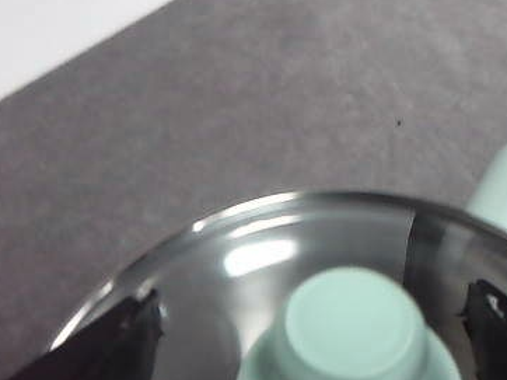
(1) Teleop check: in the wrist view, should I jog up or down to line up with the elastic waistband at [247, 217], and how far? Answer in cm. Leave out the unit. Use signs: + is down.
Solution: Not found.
